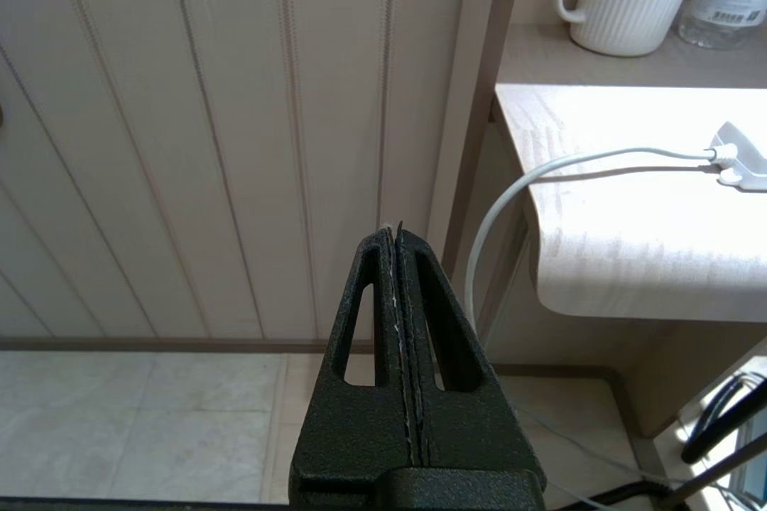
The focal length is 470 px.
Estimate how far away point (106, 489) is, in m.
0.83
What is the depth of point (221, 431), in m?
0.89
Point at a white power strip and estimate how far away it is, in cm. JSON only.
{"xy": [766, 169], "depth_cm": 29.9}
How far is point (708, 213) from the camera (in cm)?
29.8
